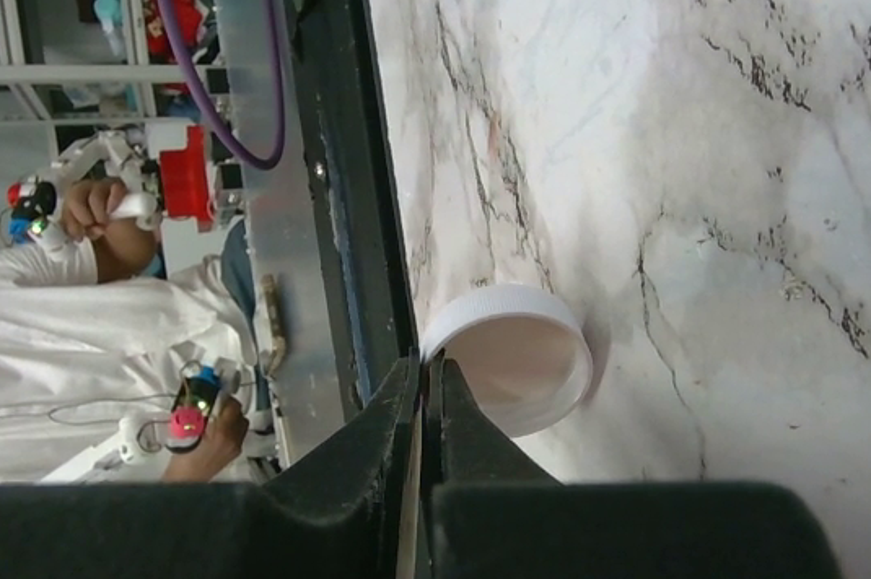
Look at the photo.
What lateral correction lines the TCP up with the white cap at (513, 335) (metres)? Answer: Probably 0.020 metres right.
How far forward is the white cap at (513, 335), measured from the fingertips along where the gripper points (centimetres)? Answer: The white cap at (513, 335) is 0.9 centimetres ahead.
